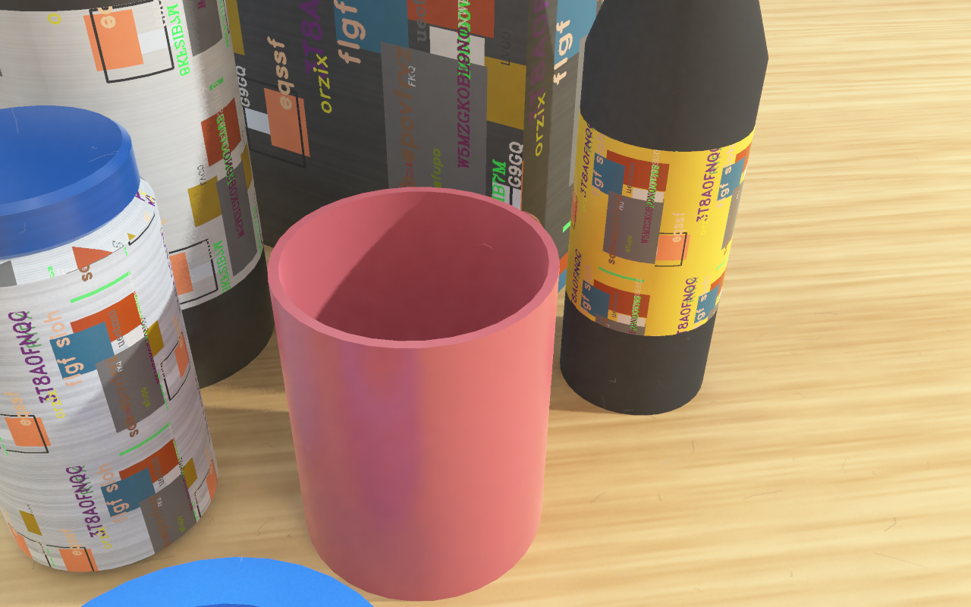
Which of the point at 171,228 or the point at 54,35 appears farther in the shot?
the point at 171,228

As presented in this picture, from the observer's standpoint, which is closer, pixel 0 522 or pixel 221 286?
pixel 0 522

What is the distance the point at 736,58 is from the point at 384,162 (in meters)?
0.159

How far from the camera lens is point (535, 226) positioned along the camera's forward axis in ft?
0.899

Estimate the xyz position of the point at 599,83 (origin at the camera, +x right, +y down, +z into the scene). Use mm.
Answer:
(37, -71, 292)

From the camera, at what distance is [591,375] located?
355 mm

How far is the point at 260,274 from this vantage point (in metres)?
0.375

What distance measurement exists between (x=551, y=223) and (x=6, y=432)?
0.733 ft

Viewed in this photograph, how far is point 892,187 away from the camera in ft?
1.676

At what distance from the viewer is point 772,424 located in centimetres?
35.4

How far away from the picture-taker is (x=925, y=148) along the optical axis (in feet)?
1.810

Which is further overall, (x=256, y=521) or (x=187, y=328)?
(x=187, y=328)

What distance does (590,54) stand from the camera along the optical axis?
0.963ft

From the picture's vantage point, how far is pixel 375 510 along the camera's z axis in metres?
0.264

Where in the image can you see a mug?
[418,415]

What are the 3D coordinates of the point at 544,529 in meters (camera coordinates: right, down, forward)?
(0.020, 0.078, 0.311)

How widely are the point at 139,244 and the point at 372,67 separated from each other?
14.6 cm

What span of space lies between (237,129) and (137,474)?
0.133 metres
